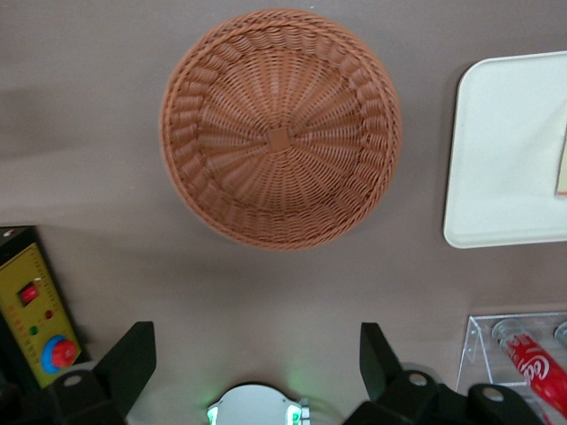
How much more distant from the viewpoint is the point at <49, 367> than the point at <531, 57>?

The point at <49, 367> sits 0.123 m further back.

What depth does the camera see the point at <525, 393> at?

Estimated at 0.604 m.

Check whether the distance from the camera to the point at <142, 336> is below 0.3 m. True or false?

True

Estimate the camera's range to the point at <558, 78>.

Roughly 0.434 m.

Camera-to-point at <414, 210> range?

Roughly 0.516 m.

